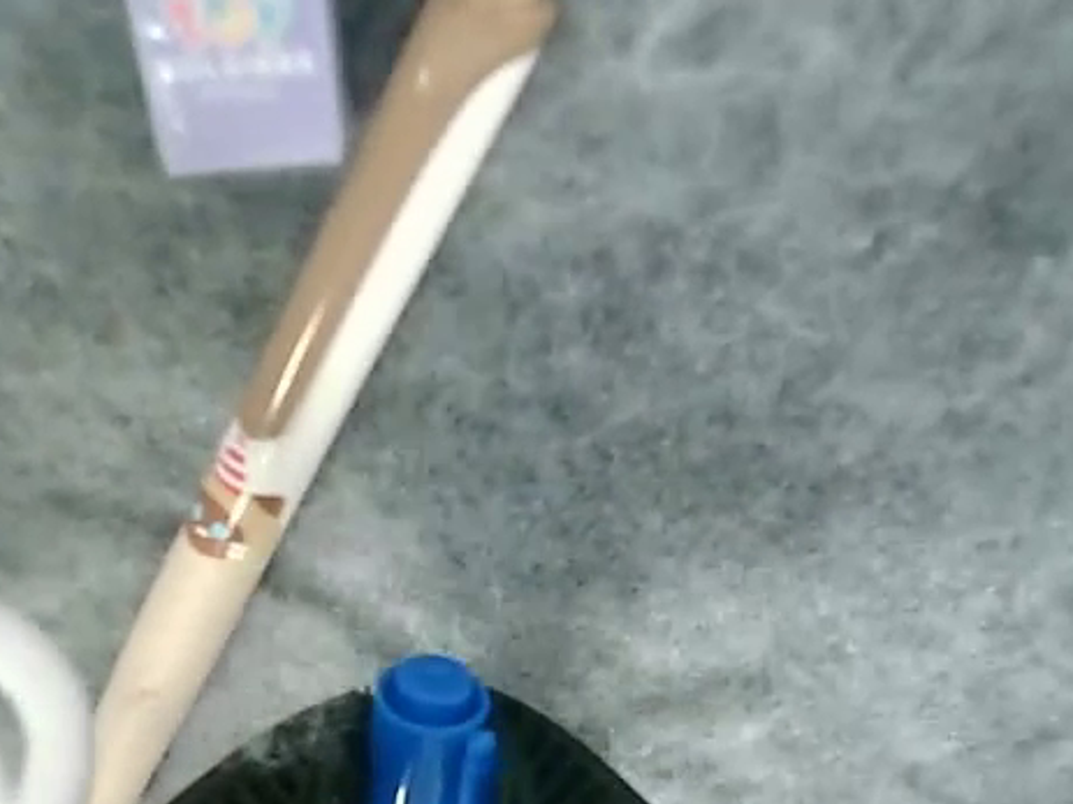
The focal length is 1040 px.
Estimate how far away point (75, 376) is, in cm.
12.5
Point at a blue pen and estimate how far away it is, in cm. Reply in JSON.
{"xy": [415, 800], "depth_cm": 11.9}
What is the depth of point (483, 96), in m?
0.099
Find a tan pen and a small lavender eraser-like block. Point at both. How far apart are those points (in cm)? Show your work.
Tan pen: pixel (316, 348), depth ≈ 11.0 cm
Small lavender eraser-like block: pixel (237, 56), depth ≈ 9.1 cm
Difference across the image ≈ 2.2 cm
Depth difference = 11.0 - 9.1 = 1.9 cm
Total distance = sqrt(difference across the image^2 + depth difference^2) = sqrt(2.2^2 + 1.9^2) = 2.9 cm
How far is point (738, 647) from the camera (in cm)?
14.4
